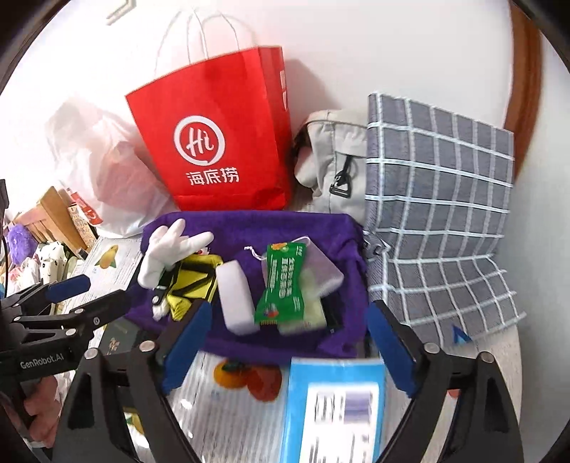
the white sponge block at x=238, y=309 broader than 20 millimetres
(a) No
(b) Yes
(b)

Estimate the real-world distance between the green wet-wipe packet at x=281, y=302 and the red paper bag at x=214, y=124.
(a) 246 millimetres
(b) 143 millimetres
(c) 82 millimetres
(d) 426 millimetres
(a)

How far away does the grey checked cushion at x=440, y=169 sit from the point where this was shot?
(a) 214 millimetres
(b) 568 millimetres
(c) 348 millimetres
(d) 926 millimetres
(a)

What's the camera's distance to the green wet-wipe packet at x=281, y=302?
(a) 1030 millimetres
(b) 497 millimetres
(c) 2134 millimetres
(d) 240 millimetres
(d)

